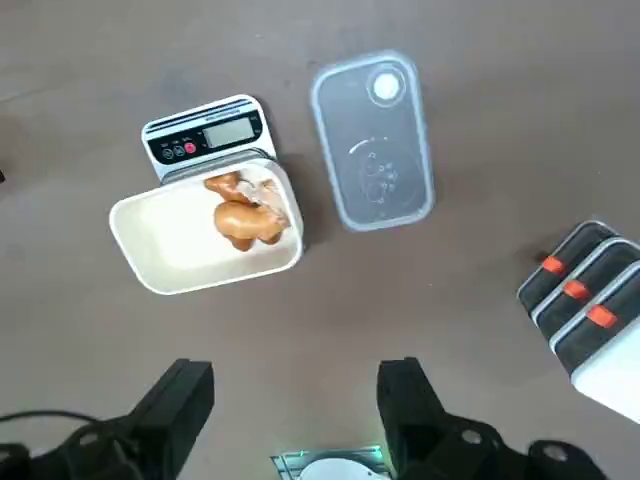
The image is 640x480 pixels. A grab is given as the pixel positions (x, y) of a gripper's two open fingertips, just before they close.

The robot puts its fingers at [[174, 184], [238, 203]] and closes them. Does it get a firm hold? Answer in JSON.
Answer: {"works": false, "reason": "too_narrow"}

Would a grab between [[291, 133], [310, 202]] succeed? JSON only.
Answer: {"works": false, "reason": "slips"}

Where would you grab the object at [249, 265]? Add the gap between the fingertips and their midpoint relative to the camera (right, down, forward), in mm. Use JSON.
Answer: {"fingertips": [[192, 162], [219, 223]], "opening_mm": 73, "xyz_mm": [-129, -55, 426]}

